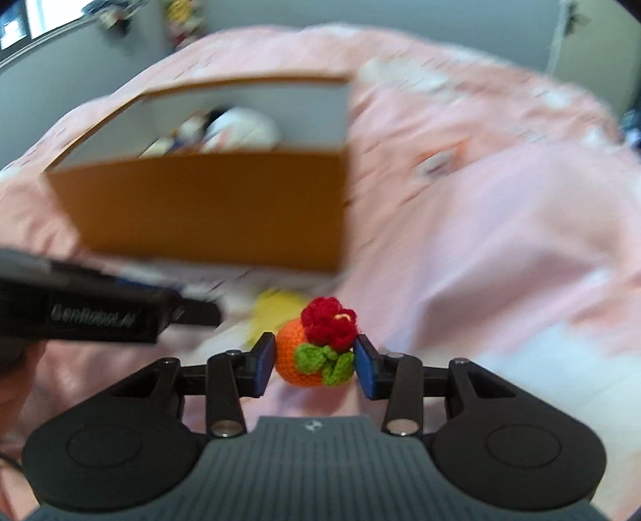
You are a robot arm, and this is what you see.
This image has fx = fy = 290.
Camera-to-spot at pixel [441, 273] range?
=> about 17.7 centimeters
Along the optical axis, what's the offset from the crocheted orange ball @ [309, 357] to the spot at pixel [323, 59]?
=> about 32.1 centimeters
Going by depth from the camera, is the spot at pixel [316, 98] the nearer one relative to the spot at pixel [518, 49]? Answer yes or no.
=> yes
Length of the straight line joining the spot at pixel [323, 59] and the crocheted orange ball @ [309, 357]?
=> about 53.0 centimeters
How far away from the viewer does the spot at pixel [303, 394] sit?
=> about 19.4 centimeters
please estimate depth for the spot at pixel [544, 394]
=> about 9.5 centimeters
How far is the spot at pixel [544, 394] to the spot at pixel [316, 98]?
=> about 37.7 centimeters
